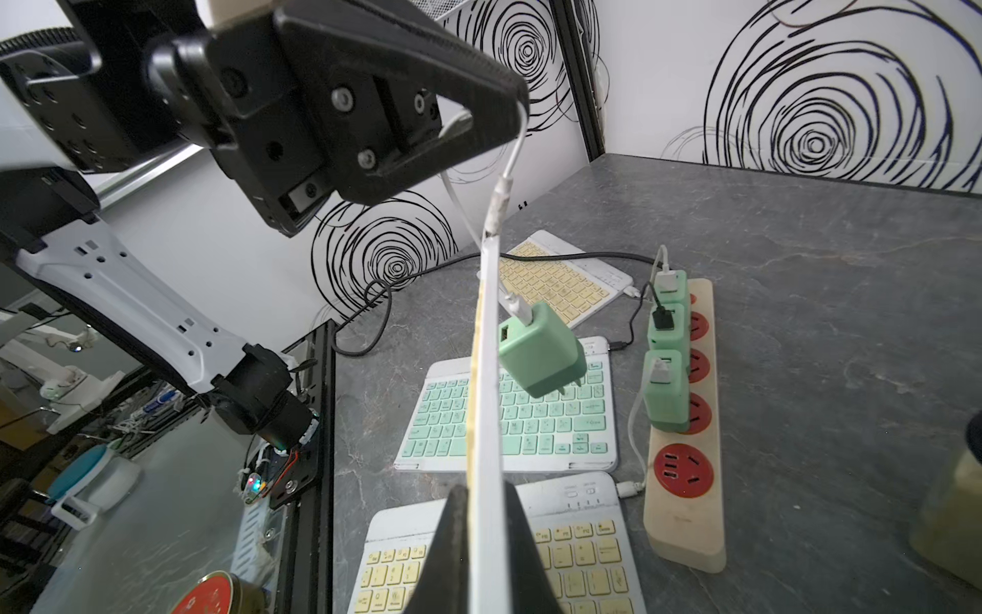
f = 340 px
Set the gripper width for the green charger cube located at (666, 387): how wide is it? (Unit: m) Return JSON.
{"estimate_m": 0.031}
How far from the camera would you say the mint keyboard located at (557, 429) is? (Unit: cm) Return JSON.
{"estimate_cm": 33.9}
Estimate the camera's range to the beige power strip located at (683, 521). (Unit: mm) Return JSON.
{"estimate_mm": 225}
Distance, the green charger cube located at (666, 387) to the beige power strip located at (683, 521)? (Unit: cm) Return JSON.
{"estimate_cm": 8.0}
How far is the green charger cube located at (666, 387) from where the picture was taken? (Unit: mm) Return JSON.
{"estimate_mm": 243}
